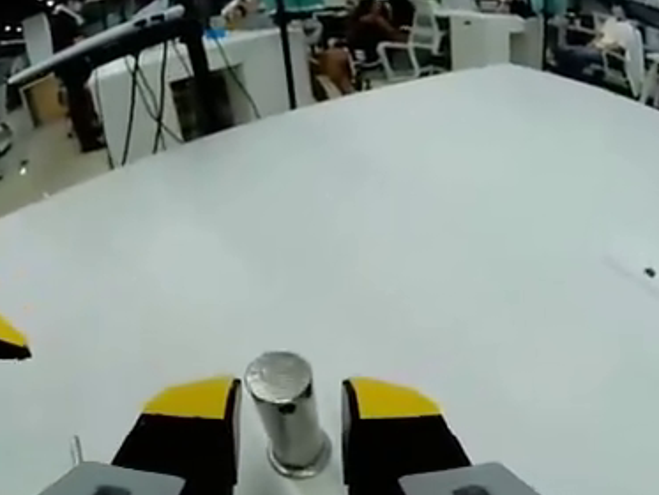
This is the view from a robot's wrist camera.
sensor-to-spot at pixel (272,38) distance: 63.8 inches
the spot at pixel (135,167) depth from viewpoint: 15.9 inches
more remote of the spot at pixel (502,43) and the spot at pixel (272,423): the spot at pixel (502,43)
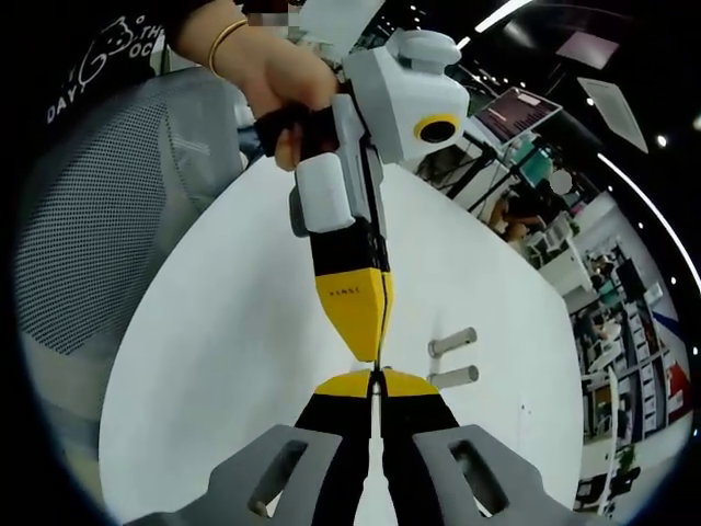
sensor-to-spot at pixel (550,356) distance: 17.6 inches
the spot at pixel (191,295) depth from viewpoint: 6.9 inches
more remote of the spot at pixel (198,118) and the spot at pixel (353,79): the spot at pixel (198,118)
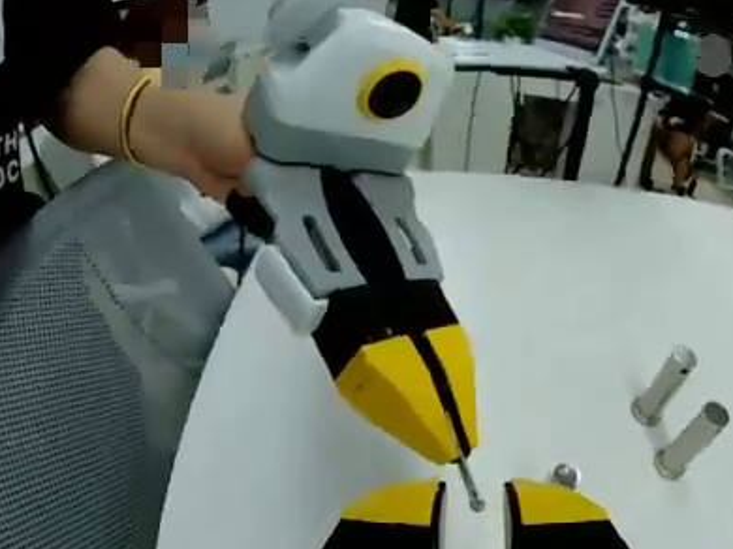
sensor-to-spot at pixel (542,508) distance: 3.0 inches
the spot at pixel (465,420) depth from viewpoint: 4.9 inches
more remote of the spot at pixel (393,384) and the spot at pixel (465,102): the spot at pixel (465,102)
